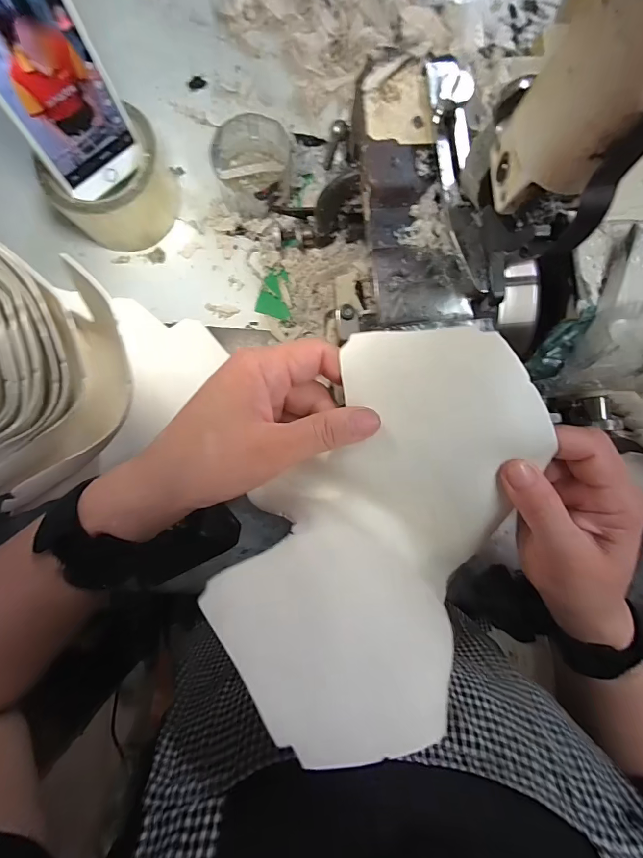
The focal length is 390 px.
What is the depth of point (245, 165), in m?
0.333
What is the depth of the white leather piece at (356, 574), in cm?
18.6
